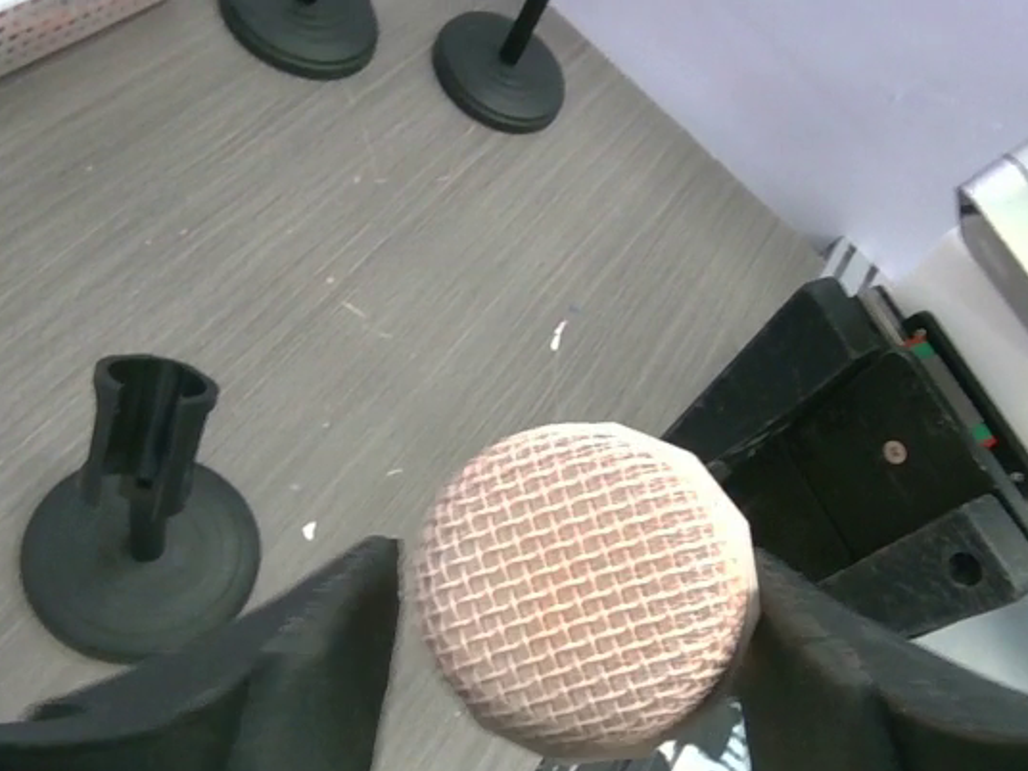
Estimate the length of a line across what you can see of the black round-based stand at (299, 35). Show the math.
True size ≈ 10.1 cm
Opposite edges: (234, 35), (376, 35)
Size in pixels = 376 - 234 = 142 px
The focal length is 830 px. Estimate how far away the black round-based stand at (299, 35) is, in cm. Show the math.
Depth = focal length × true size / size in pixels = 830 × 10.1 / 142 = 59.0 cm
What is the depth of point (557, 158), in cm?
67.6
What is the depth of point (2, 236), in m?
0.461
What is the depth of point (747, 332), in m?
0.705
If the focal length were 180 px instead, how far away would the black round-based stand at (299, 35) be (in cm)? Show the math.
Depth = focal length × true size / size in pixels = 180 × 10.1 / 142 = 12.8 cm
